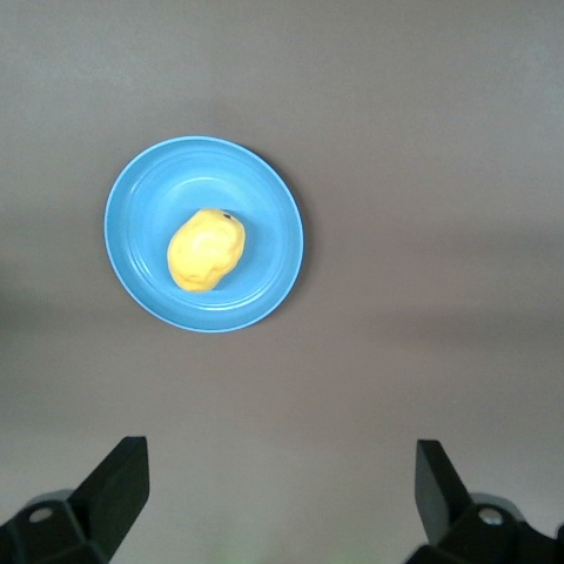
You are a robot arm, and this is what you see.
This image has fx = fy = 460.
How far does the plate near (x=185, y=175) sit to either side of the jaws? I need it in centimeters.
=> left: 11.7 centimetres
In camera terms, does the TCP go up or down to point at the plate?
=> up
What is the depth gap between the gripper fingertips and the plate, along the approach direction only? I need it in centimeters.
=> 30.7 centimetres
